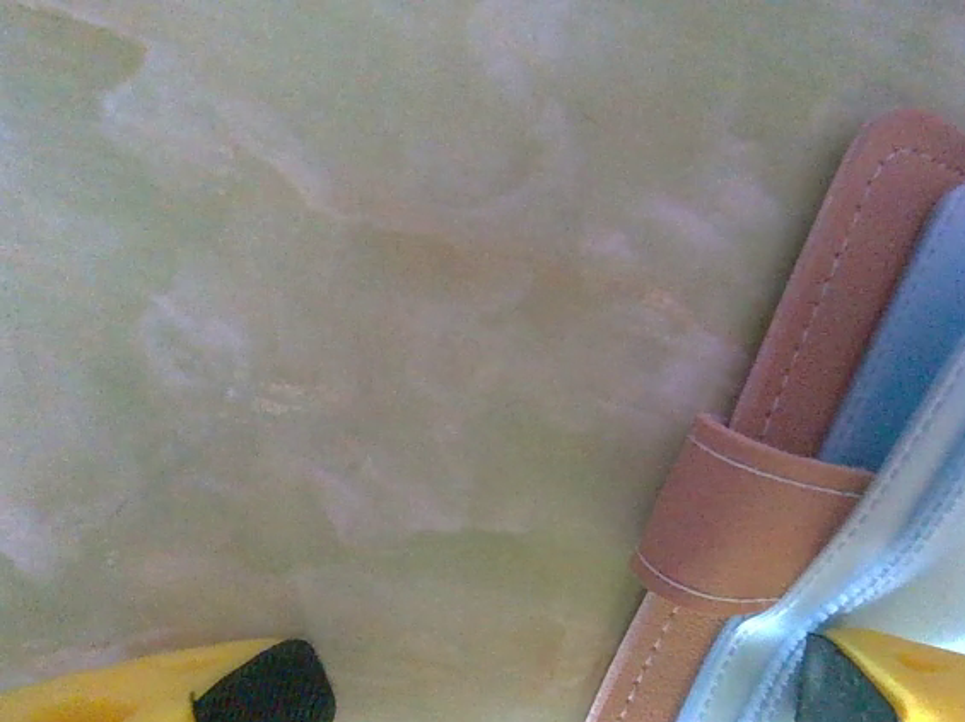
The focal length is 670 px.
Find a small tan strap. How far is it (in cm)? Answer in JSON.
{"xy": [745, 512], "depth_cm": 7.6}
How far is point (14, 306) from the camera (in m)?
0.071
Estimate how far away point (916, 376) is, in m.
0.078
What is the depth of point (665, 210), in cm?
7.6
